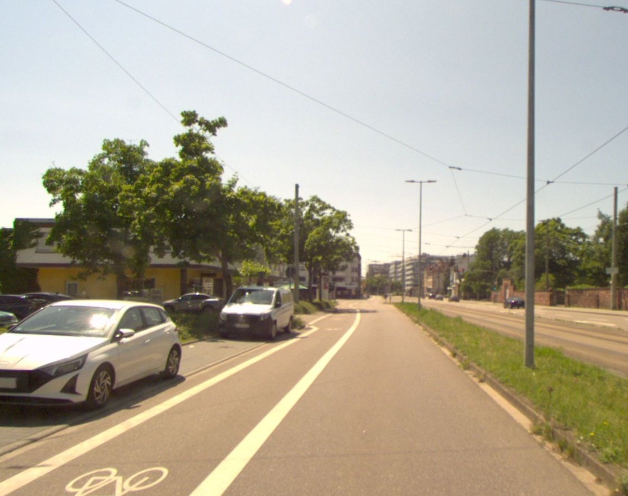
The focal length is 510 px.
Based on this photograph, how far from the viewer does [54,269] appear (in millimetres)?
43642

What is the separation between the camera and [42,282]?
4373cm

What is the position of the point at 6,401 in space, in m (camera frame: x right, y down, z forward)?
(-3.71, 1.91, 6.68)

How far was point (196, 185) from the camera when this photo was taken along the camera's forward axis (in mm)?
20291

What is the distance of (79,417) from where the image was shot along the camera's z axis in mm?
7140

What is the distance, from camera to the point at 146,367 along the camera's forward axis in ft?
28.9

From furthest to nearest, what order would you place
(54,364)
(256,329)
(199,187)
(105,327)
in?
(199,187), (256,329), (105,327), (54,364)

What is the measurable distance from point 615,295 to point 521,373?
39059 mm

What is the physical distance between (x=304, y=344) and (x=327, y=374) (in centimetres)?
679

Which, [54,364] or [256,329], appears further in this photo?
[256,329]

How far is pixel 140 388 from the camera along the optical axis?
9.55m

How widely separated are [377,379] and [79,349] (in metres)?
4.89

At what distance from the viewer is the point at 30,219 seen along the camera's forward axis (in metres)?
41.9

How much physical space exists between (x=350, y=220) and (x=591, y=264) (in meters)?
47.4

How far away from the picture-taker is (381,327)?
24.2 m

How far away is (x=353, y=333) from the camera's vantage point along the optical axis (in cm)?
2170

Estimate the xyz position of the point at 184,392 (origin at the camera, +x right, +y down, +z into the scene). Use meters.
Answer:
(-2.26, 2.61, 9.36)

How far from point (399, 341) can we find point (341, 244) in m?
31.2

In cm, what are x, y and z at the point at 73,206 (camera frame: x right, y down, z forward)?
(-1173, -192, 2774)

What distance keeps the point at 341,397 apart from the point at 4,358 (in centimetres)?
469

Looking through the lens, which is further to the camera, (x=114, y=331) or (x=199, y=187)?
(x=199, y=187)

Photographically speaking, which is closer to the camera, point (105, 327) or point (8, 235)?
point (105, 327)

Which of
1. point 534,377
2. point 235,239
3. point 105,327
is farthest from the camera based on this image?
point 235,239
